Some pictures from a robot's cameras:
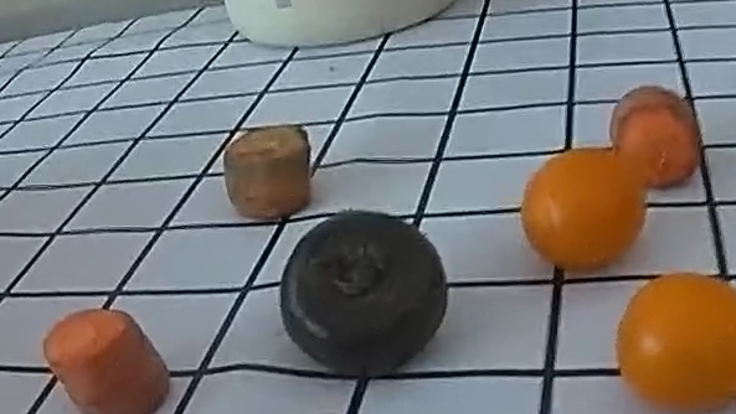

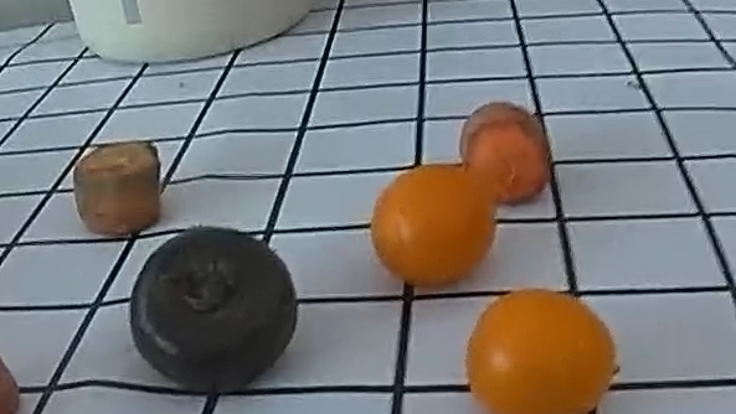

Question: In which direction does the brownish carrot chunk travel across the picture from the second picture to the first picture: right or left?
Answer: right

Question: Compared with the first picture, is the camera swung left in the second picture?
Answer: no

